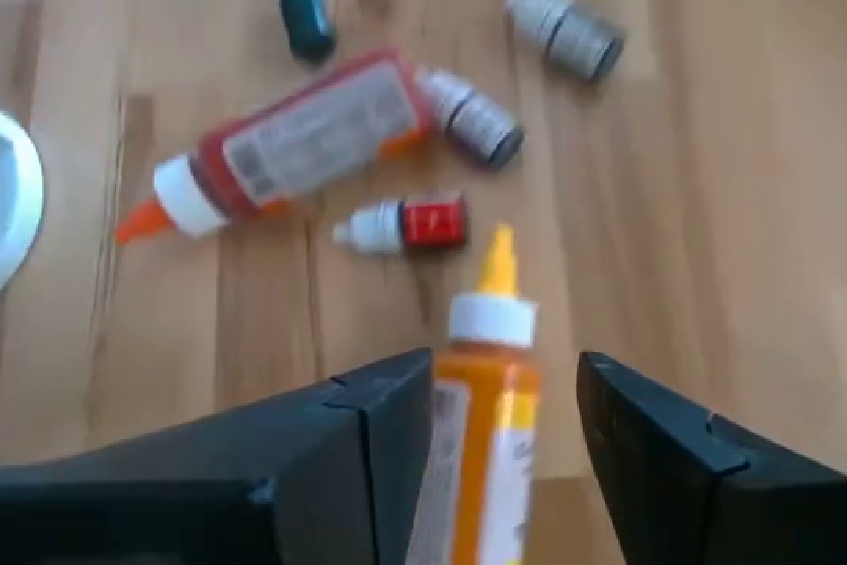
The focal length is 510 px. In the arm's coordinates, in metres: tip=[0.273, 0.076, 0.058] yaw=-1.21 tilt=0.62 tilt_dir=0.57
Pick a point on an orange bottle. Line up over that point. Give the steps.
Orange bottle: pixel (477, 477)
Going straight down, the gripper lands at: (521, 380)
Gap right in the image ≈ -0.012 m
Gap up in the image ≈ -0.026 m
Image right, in the arm's axes = (cos(yaw), sin(yaw)) = (cos(-1.21), sin(-1.21)) = (0.353, -0.936)
Image up, in the arm's axes = (-sin(yaw), cos(yaw)) = (0.936, 0.353)
Move = gap right × image right + gap up × image up = -0.012 × (0.353, -0.936) + (-0.026) × (0.936, 0.353) = (-0.029, 0.002) m
Goal = tip + move = (0.273, 0.076) + (-0.029, 0.002) = (0.244, 0.078) m
Length of the move = √((-0.029)² + 0.002²) = 0.029 m
Already lined up (within 0.02 m)? 0.029 ≥ 0.02, so no
